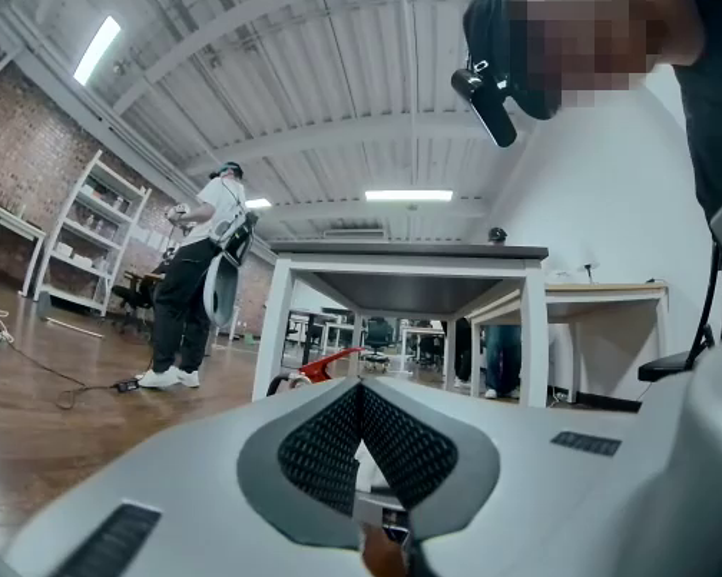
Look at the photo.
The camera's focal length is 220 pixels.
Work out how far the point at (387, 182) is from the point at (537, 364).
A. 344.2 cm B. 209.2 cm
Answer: A. 344.2 cm
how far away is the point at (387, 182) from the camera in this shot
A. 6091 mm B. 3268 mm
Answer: B. 3268 mm
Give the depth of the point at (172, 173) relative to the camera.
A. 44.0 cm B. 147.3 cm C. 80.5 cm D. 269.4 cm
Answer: D. 269.4 cm
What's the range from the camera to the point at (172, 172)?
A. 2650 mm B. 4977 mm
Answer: A. 2650 mm
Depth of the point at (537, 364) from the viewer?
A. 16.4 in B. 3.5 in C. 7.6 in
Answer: A. 16.4 in
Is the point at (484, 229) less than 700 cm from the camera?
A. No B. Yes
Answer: B. Yes
